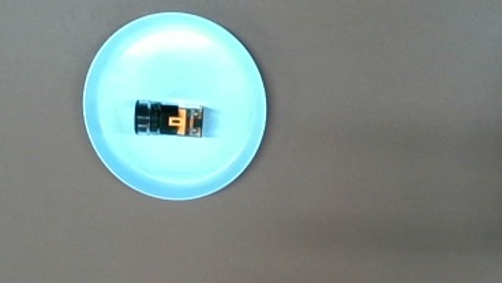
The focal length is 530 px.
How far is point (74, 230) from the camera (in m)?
0.590
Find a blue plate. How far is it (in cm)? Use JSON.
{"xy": [179, 60], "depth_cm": 53.0}
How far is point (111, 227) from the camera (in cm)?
58.7
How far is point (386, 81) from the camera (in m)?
0.533
